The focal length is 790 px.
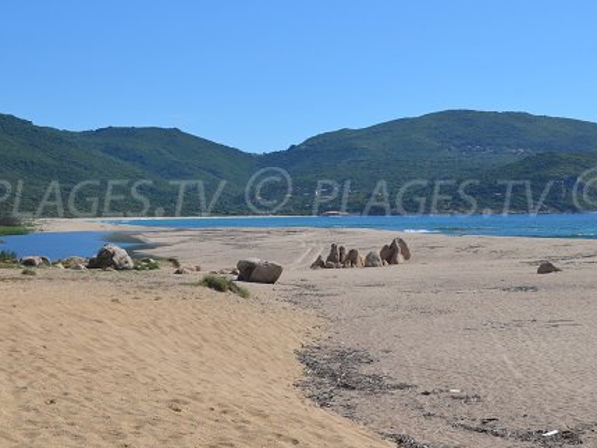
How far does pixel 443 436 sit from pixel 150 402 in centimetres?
347

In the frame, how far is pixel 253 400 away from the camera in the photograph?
9994mm

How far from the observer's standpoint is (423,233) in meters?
76.4

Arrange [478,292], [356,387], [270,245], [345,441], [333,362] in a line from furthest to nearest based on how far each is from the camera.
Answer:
[270,245], [478,292], [333,362], [356,387], [345,441]

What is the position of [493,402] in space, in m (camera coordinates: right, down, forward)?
(2.73, 2.51, 11.06)

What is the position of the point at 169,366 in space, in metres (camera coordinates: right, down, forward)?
(-1.91, 2.10, 11.68)

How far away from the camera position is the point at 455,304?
72.8 ft

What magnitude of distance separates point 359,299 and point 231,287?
423cm

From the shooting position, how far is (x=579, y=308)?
20.5 meters

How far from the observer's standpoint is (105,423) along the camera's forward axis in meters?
7.89

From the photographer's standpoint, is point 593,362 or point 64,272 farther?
point 64,272

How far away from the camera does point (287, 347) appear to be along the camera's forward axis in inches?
622

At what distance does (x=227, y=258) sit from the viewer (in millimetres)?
46968

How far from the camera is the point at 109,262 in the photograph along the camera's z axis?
99.6 ft

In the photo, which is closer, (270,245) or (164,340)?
(164,340)

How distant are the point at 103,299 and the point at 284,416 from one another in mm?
9336

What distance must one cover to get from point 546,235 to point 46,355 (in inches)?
2546

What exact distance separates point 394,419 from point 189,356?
4.24m

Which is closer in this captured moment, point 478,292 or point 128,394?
point 128,394

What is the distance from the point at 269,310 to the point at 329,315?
1978 millimetres

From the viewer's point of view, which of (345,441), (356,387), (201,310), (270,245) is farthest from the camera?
(270,245)

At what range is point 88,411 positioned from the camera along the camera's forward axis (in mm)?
8313

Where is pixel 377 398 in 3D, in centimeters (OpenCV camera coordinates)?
(115, 254, 1150)
